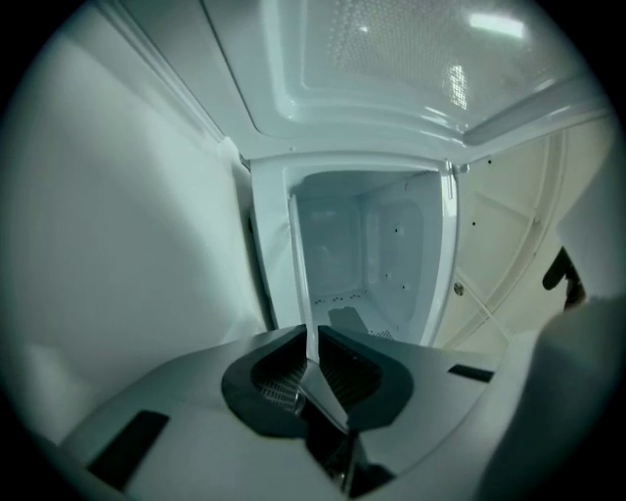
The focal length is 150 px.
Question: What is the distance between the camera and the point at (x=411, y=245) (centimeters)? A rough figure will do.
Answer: 22 cm

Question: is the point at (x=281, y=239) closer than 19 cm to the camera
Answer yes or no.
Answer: Yes

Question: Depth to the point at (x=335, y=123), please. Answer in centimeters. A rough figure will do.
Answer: 7 cm

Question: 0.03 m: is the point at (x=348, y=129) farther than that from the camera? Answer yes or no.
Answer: Yes

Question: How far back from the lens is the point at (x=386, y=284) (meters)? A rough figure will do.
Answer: 0.33 m

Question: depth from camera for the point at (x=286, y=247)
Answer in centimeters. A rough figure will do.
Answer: 13 cm

